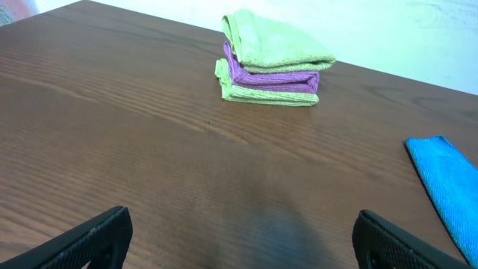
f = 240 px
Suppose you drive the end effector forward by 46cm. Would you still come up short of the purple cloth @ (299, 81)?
No.
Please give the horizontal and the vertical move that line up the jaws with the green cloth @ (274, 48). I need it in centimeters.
4.9cm to the right, 2.9cm up.
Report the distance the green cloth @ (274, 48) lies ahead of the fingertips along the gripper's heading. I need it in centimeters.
30.0cm.
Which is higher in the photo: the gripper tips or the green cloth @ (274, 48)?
The green cloth @ (274, 48).
